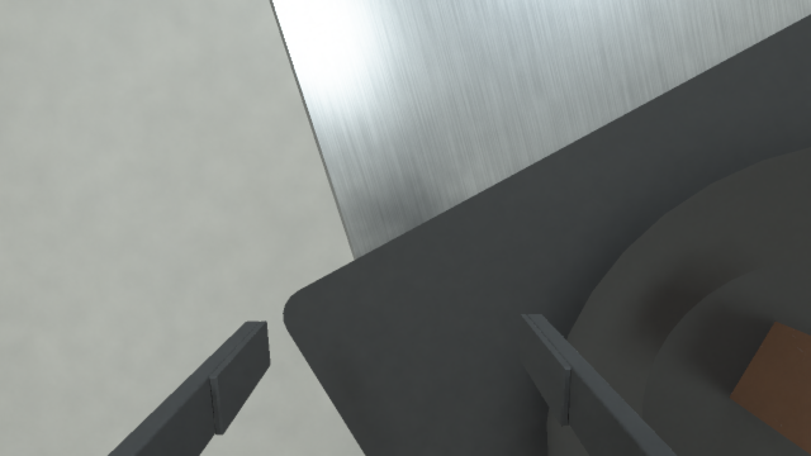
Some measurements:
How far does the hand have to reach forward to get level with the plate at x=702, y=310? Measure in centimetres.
around 5.1 cm
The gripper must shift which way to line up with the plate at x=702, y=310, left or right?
right
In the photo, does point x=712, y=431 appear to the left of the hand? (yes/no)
no
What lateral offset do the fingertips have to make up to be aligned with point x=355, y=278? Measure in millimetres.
21 mm left
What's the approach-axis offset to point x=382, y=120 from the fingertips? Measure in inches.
around 2.4 in
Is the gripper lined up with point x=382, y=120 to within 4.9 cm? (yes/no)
no
